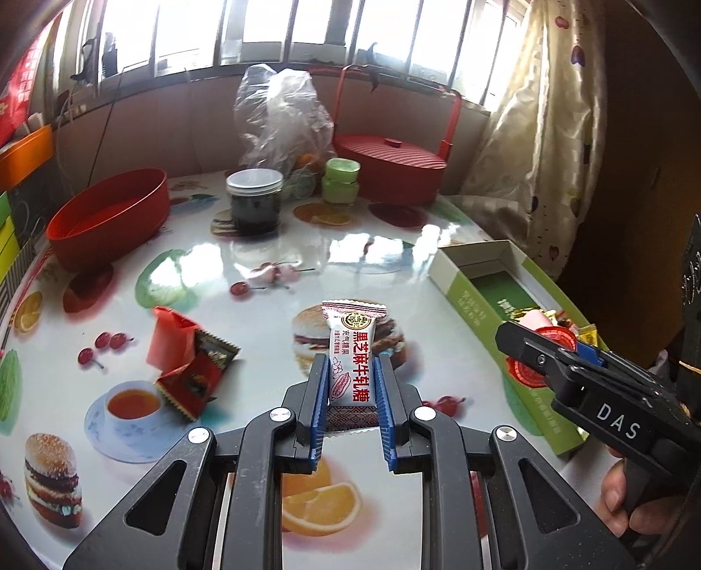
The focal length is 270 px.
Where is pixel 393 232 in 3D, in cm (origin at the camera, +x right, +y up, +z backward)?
(6.1, 8.4, -35.5)

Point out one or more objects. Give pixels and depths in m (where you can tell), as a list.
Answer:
- clear plastic bag (280,119)
- white candy packet (354,347): 0.121 m
- red oval bowl (109,220)
- silver lid (254,179): 0.288 m
- small green jar (342,179): 0.354 m
- red lidded basket (395,161): 0.378 m

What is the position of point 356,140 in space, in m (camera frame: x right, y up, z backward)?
(0.015, 0.278, -0.431)

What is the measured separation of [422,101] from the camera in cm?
51.4

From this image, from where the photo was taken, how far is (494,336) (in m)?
0.218

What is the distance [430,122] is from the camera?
558mm

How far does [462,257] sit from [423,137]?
45.1cm

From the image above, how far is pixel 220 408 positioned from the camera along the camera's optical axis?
15.9 cm

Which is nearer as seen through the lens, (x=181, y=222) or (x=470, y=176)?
(x=181, y=222)

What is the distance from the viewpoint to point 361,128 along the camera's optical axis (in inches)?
20.14

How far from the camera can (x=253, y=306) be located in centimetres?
22.8

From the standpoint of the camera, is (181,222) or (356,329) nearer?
(356,329)

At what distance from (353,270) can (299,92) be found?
0.959 feet

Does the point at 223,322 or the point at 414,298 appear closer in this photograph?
the point at 223,322

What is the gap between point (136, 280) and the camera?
0.223 meters

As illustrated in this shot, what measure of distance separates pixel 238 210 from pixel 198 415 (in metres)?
0.236

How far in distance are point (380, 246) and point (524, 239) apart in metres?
0.485

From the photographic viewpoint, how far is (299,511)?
0.120 metres
